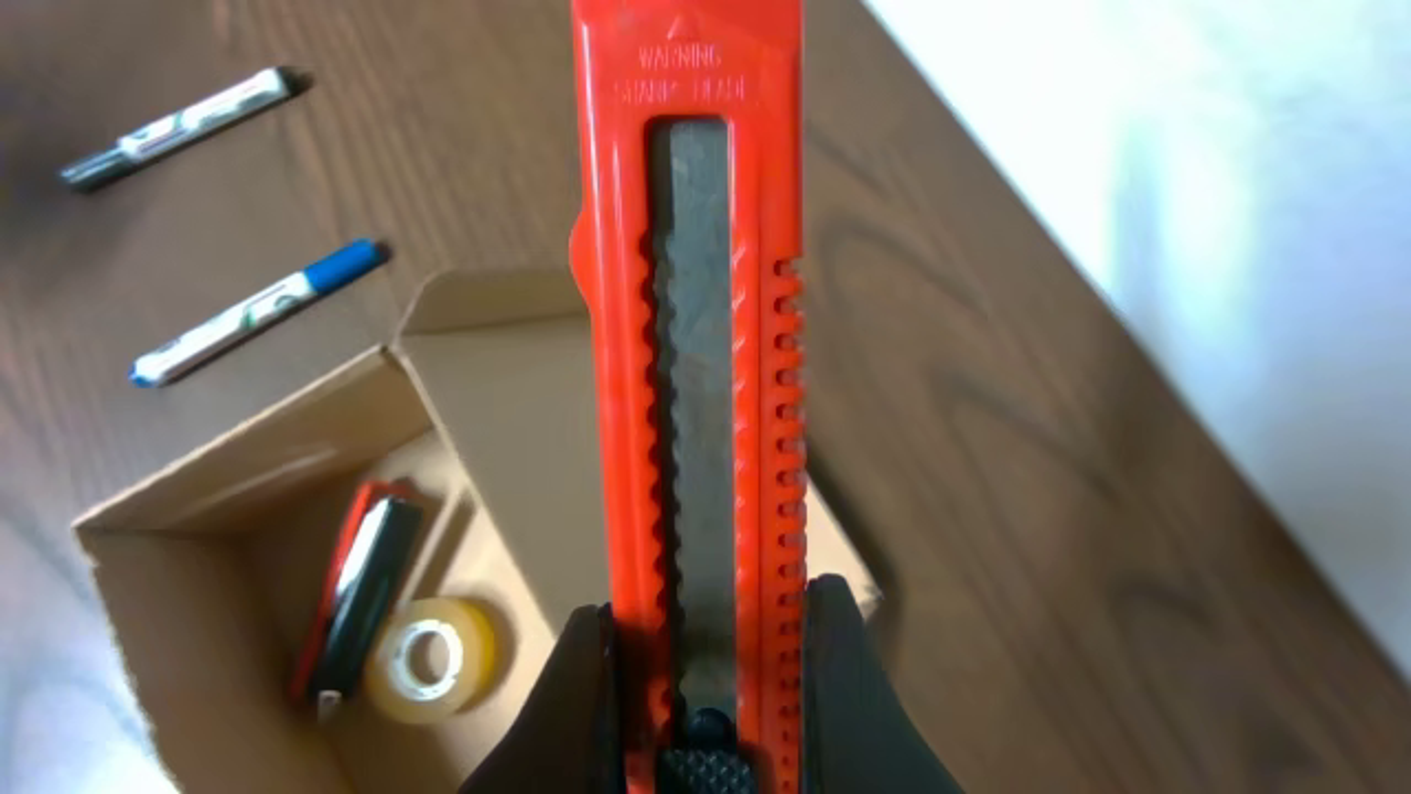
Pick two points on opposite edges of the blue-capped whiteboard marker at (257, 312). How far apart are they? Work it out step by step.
Actual size ≈ 14.5 cm
Edges: (134, 381), (381, 245)
Apparent size = sqrt((381 - 134)^2 + (381 - 245)^2) = 282 px
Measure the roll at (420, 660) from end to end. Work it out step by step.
Actual size ≈ 5.9 cm
Edges: (369, 660), (494, 660)
Apparent size = 494 - 369 = 125 px
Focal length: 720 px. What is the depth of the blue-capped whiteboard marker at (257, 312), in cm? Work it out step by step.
Depth = focal length * actual size / apparent size = 720 * 14.5 / 282 = 37.0 cm
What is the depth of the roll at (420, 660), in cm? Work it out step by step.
Depth = focal length * actual size / apparent size = 720 * 5.9 / 125 = 34.0 cm
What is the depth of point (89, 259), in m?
0.403
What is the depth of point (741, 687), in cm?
6.9
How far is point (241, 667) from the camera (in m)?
0.313
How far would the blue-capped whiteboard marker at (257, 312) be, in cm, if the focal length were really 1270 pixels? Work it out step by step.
Depth = focal length * actual size / apparent size = 1270 * 14.5 / 282 = 65.3 cm
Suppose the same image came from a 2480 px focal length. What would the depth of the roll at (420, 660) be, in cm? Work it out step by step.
Depth = focal length * actual size / apparent size = 2480 * 5.9 / 125 = 117.1 cm
